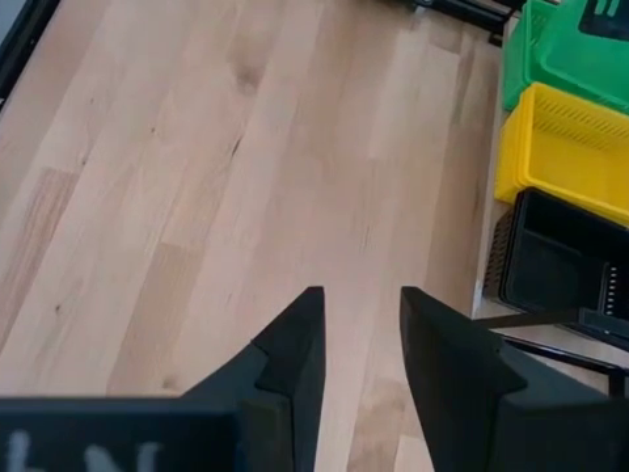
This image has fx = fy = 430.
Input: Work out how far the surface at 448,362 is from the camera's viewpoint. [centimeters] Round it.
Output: Maybe 7 cm.
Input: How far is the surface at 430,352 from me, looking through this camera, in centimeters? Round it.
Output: Roughly 8 cm from the viewpoint.
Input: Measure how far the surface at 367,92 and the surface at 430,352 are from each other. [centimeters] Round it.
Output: Roughly 49 cm in a straight line.
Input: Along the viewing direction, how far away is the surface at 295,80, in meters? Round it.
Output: 0.51 m, roughly.
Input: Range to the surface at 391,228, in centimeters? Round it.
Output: Close to 49 cm.
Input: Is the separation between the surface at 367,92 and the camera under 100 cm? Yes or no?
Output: Yes.
